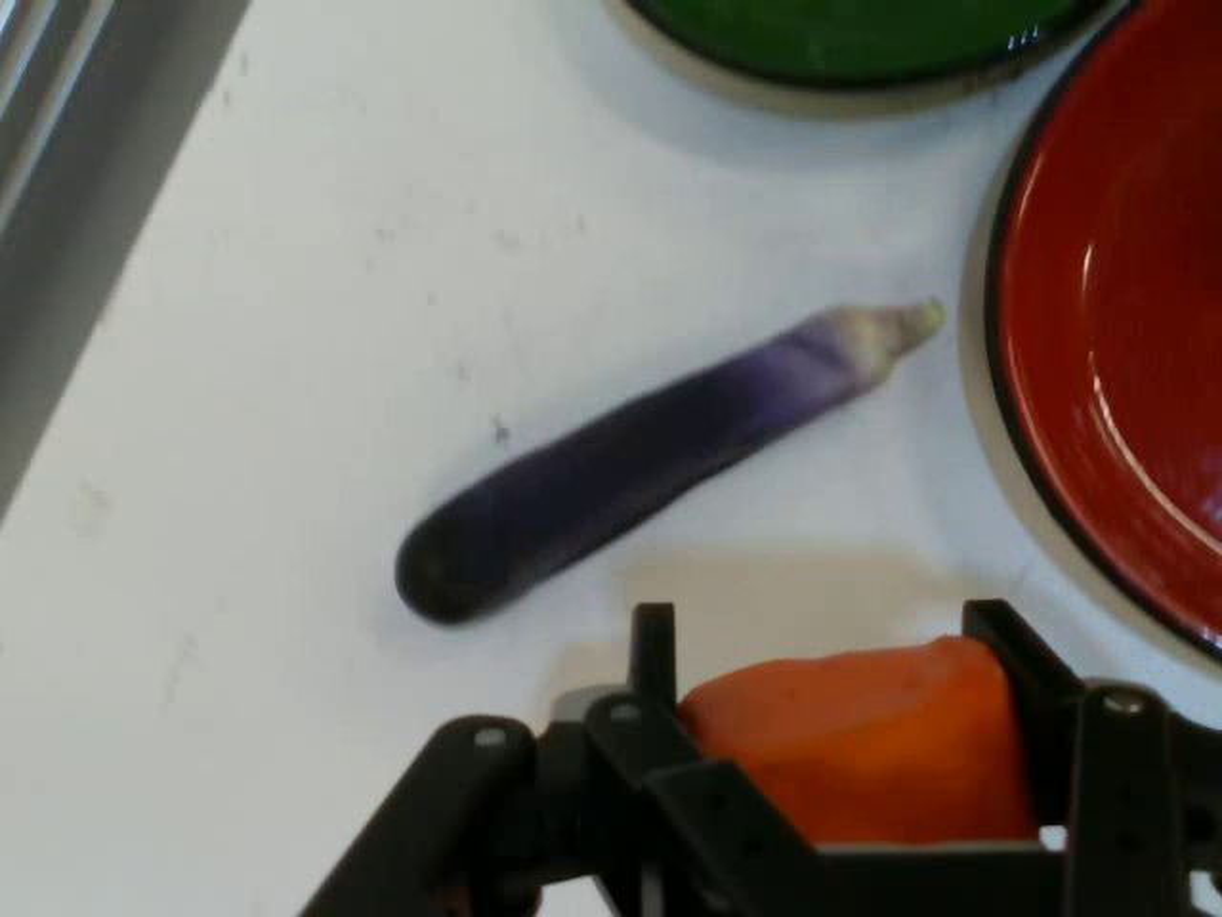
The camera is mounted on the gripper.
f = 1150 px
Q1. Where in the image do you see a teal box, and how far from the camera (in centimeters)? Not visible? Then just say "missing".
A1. missing

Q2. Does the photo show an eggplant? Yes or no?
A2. Yes

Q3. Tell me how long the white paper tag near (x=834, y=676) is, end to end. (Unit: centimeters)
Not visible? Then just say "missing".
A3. missing

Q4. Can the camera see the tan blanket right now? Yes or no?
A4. No

